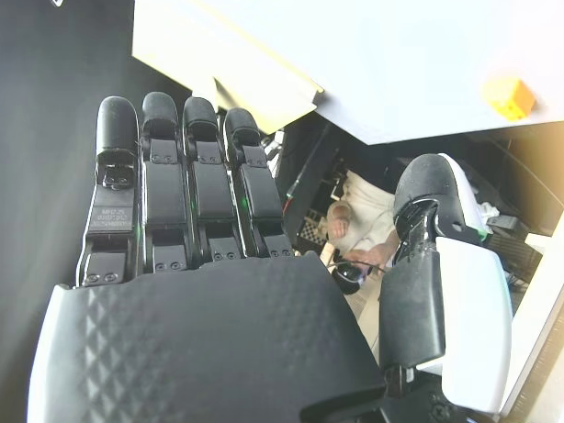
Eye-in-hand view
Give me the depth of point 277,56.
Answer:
about 37.4 cm
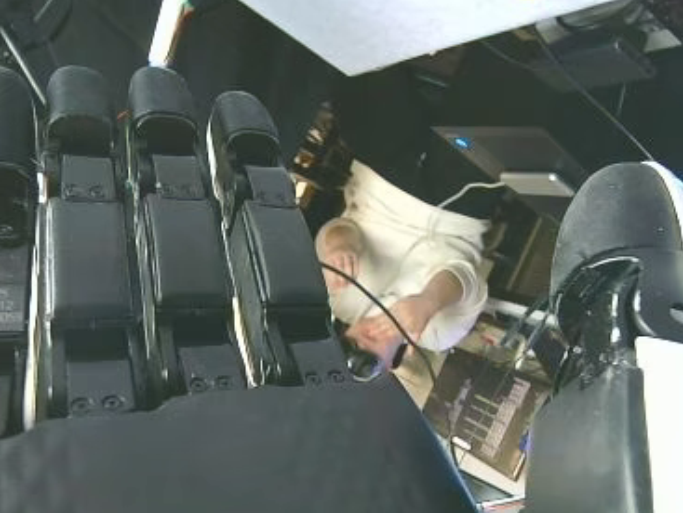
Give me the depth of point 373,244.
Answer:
about 155.8 cm
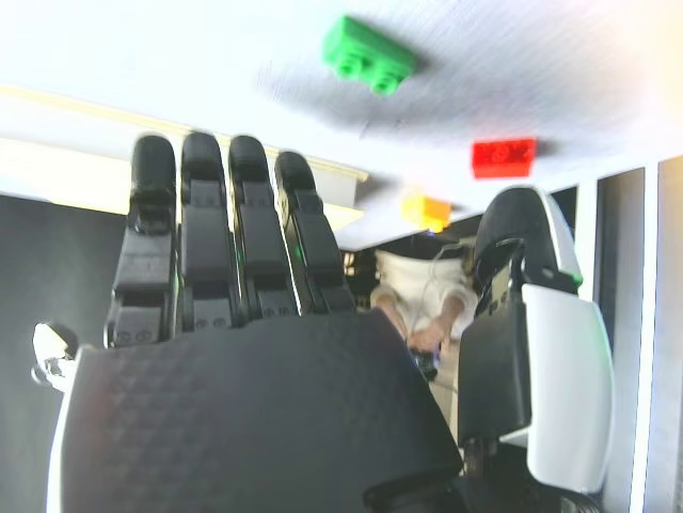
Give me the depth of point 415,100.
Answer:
about 15.6 cm
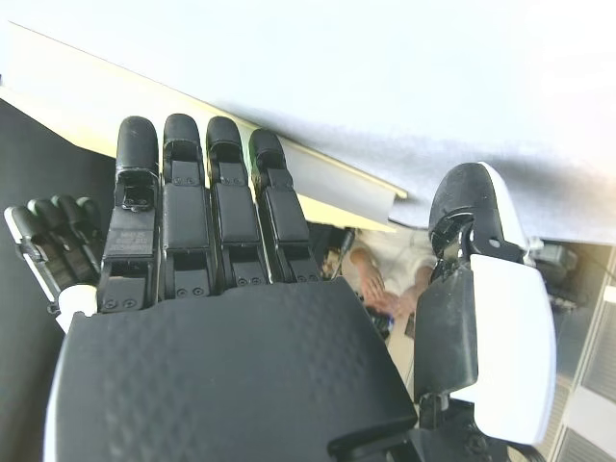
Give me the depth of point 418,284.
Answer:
about 121.6 cm
